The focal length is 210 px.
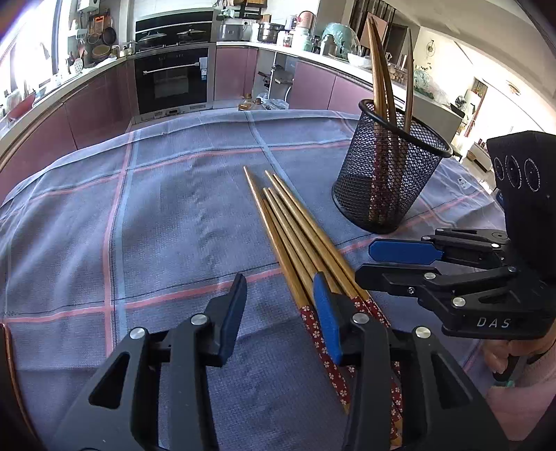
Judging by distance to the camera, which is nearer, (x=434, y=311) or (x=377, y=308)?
(x=434, y=311)

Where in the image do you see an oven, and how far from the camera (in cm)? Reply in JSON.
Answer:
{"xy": [172, 80], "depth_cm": 154.9}

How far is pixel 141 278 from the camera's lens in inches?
4.59

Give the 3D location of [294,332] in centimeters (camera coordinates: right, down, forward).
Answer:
(0.8, 6.4, 11.5)

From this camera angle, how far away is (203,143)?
22.2 centimetres

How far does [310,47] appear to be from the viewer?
101.8 centimetres

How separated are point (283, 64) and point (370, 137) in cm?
160.9

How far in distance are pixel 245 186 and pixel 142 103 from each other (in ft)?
7.433

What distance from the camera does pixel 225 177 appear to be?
0.192 m

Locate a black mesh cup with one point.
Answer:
[389,173]

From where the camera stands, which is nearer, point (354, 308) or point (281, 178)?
point (354, 308)

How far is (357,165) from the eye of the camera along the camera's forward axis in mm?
162

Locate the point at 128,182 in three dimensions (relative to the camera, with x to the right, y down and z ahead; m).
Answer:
(-0.149, -0.041, 0.169)

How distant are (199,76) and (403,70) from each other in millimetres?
1844

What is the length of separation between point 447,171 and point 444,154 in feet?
0.937

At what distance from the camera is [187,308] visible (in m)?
0.112

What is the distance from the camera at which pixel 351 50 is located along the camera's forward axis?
1.132 meters

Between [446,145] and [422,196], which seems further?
[422,196]

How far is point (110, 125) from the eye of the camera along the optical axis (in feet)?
3.509
